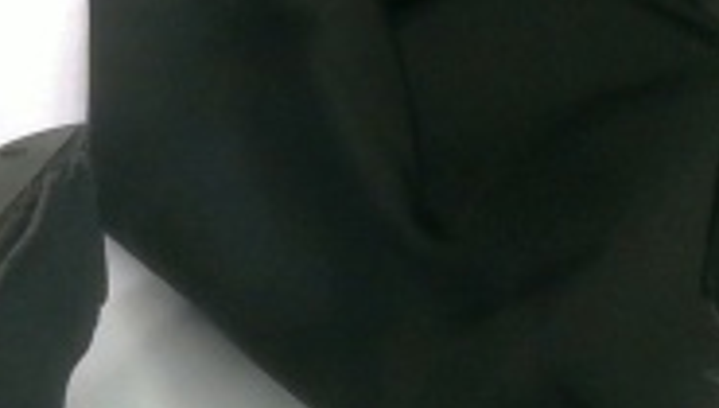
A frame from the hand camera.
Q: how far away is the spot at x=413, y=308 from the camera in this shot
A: about 13cm
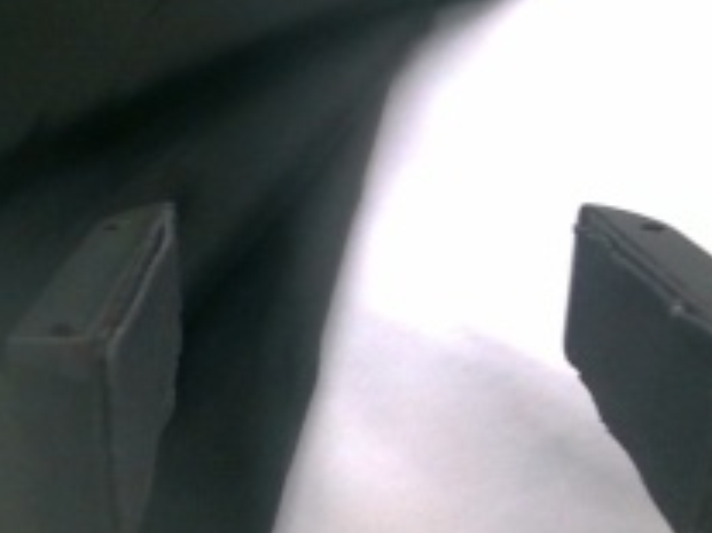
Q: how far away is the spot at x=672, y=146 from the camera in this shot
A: about 15cm
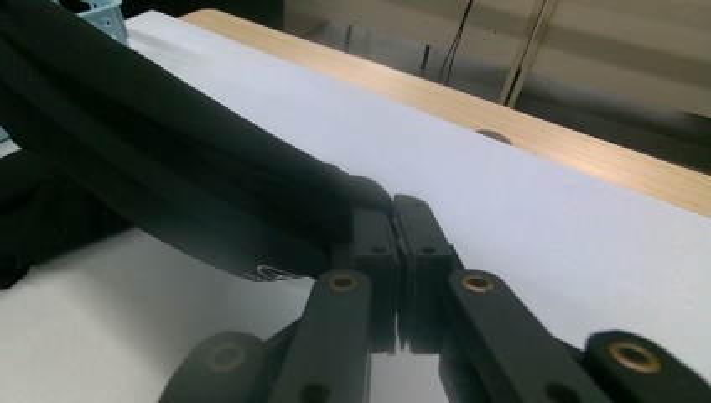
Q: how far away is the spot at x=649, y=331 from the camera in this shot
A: about 24cm
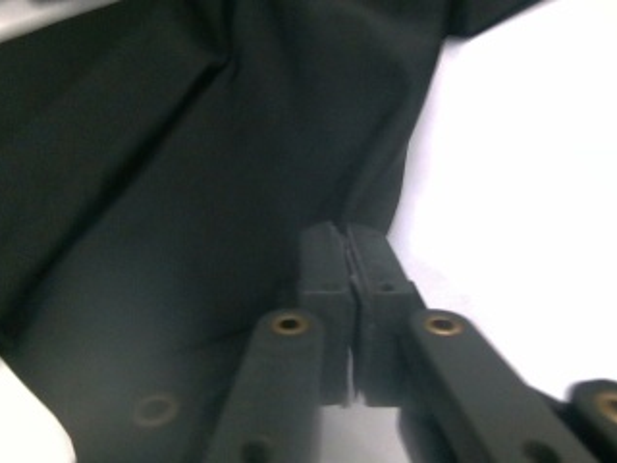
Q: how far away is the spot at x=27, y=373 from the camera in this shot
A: about 11cm
